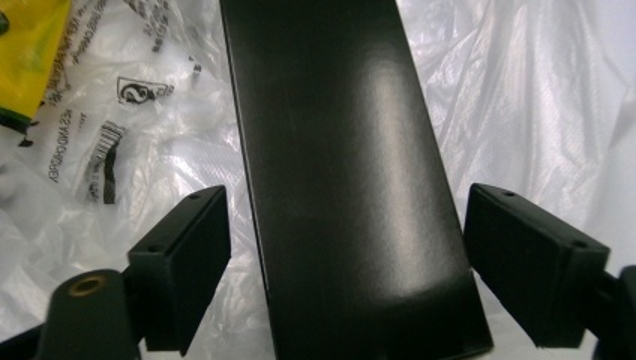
Question: How far would I have to move to get from the spot at column 495, row 195 to the box @ column 353, row 186 in a straight line, in centimetres? Return JSON.
Answer: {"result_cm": 3.5}

Question: Tell me the distance between the camera and the box @ column 353, row 186. Answer in centimetres. Return JSON.
Answer: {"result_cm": 7.4}

Question: How much distance lies between the spot at column 555, row 111 and the spot at column 314, row 152, point to point, in centimetres? Return JSON.
Answer: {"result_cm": 11.8}

Question: Could you work out the distance between the spot at column 423, row 279 and the spot at column 560, row 84, in centimetres? Return JSON.
Answer: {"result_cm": 12.1}

Question: How far is the spot at column 153, row 299 from where the picture was taken, in centimetres? Return JSON.
Answer: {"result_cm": 6.0}

